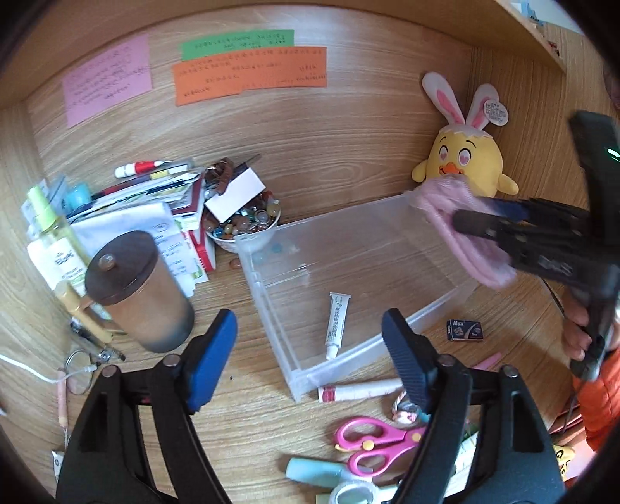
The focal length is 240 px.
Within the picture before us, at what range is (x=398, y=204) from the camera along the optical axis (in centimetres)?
32.0

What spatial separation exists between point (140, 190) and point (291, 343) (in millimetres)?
232

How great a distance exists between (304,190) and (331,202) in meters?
0.058

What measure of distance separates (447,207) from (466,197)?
2.3 centimetres

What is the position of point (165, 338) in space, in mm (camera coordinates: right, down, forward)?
(-152, 93, 205)

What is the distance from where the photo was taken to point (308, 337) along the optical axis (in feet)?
0.796

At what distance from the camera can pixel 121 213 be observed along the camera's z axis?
0.168 m

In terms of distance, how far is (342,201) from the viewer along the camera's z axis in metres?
0.426

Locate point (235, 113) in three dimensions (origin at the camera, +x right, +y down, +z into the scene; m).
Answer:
(-0.101, -0.185, 0.273)

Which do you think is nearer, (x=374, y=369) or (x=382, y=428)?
(x=382, y=428)

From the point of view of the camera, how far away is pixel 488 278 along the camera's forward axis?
147 mm

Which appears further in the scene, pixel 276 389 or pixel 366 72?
pixel 366 72

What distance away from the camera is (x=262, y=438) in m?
0.163

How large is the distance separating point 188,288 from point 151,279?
0.117 meters

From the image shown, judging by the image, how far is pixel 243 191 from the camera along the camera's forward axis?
0.277 m

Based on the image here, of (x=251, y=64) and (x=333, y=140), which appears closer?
(x=251, y=64)

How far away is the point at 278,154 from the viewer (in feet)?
1.097

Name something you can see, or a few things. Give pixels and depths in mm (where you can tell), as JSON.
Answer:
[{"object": "clear plastic bin", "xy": [271, 287]}, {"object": "brown lidded jar", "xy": [135, 291], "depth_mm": 157}, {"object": "yellow chick plush", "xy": [469, 163], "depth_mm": 300}, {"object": "small white ointment tube", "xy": [338, 324], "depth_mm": 235}, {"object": "rope", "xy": [446, 223]}]
